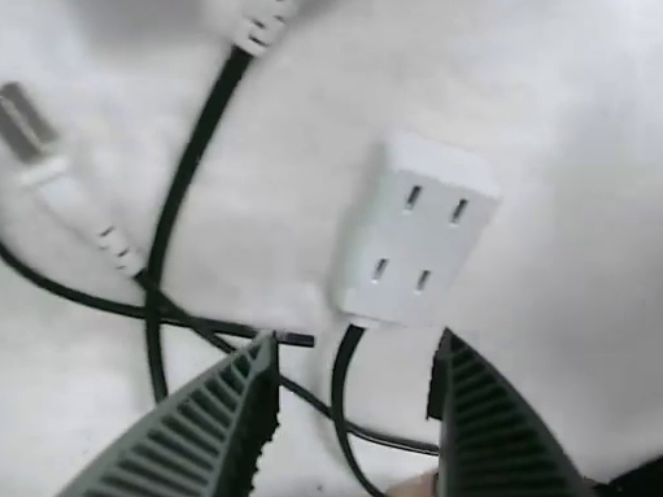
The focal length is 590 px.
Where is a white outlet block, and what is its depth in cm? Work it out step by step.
Pixel: (411, 245)
Edges: (350, 207), (463, 263)
Apparent size = √((463 − 350)² + (263 − 207)²) = 126 px
Actual size ≈ 3.4 cm
Depth = focal length × actual size / apparent size = 590 × 3.4 / 126 = 15.9 cm
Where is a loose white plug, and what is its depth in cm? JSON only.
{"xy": [27, 143], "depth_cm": 13.8}
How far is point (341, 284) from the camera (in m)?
0.164
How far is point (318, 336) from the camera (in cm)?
18.0
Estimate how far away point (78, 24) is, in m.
0.122
